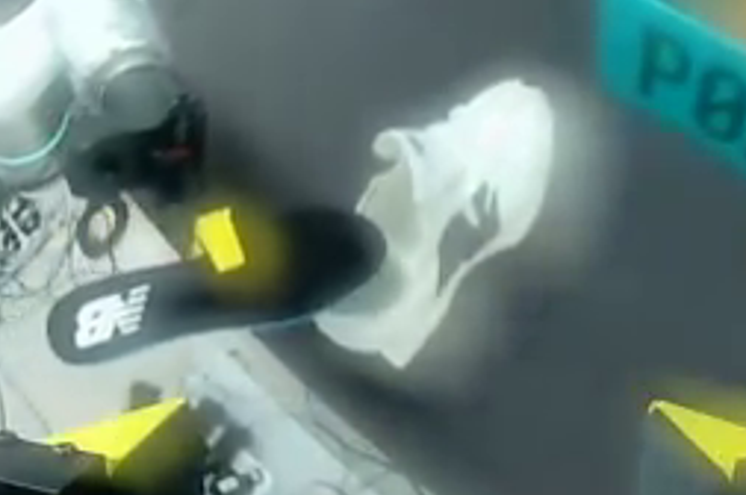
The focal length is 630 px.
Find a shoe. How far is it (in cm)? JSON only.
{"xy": [458, 195], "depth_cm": 49.0}
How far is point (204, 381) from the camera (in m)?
1.26
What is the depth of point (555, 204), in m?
0.56
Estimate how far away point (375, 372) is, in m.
0.54
